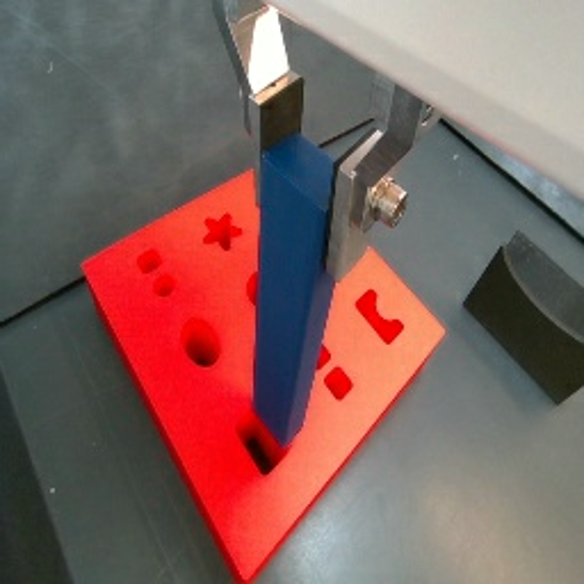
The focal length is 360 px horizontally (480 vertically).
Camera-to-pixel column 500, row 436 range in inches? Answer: 13.2
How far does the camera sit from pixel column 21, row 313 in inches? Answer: 12.7
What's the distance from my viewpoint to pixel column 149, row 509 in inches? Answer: 10.4
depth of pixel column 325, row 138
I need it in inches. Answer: 19.9
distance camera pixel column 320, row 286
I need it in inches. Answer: 5.8
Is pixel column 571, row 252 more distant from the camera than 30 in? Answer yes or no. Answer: No
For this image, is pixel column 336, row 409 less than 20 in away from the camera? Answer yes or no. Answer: Yes
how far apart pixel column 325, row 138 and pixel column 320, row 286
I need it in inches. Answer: 15.6
